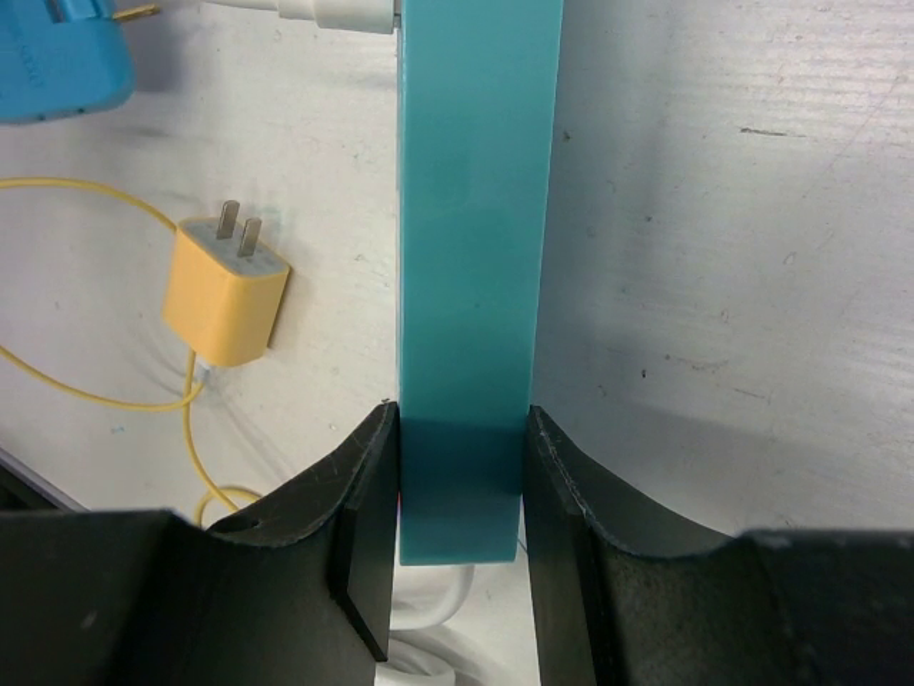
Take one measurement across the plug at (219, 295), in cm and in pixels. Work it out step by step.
Actual span ≈ 5.0 cm
Edges: (202, 356), (239, 230)
Apparent span = sqrt((239 - 202)^2 + (356 - 230)^2) = 131 px
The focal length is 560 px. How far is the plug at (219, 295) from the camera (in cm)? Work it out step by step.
Distance from the camera = focal length * actual span / apparent span = 560 * 5.0 / 131 = 21.4 cm
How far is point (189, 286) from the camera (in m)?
0.207
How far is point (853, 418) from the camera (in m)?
0.131
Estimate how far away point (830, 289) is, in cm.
12.7
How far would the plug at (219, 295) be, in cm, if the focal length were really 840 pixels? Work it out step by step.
Distance from the camera = focal length * actual span / apparent span = 840 * 5.0 / 131 = 32.1 cm
